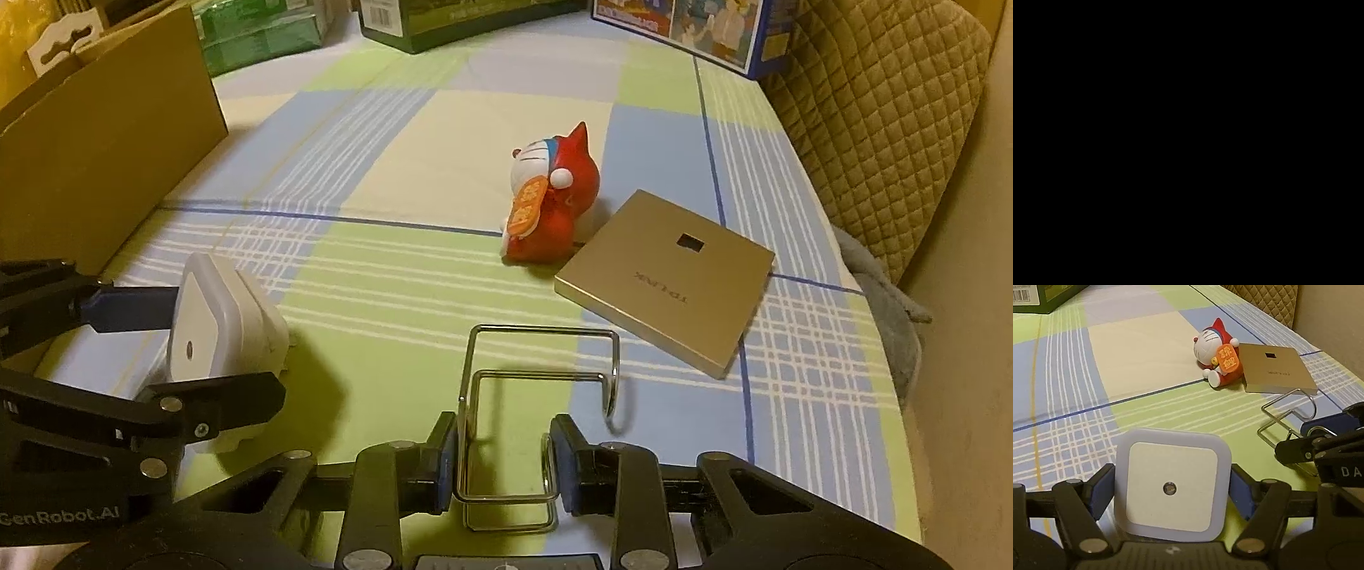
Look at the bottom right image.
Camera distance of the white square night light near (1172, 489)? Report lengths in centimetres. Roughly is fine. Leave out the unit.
14
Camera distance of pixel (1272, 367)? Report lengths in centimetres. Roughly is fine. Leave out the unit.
30
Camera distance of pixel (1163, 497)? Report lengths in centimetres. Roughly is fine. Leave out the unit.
14
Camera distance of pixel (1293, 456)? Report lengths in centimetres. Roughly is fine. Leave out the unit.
19
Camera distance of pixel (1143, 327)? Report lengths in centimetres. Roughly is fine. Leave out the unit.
36
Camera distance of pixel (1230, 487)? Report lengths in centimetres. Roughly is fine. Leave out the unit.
14
